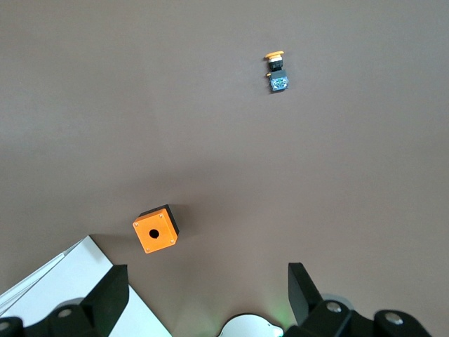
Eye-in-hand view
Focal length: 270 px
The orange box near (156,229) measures 8.5cm across.
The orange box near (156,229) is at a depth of 60.3cm.
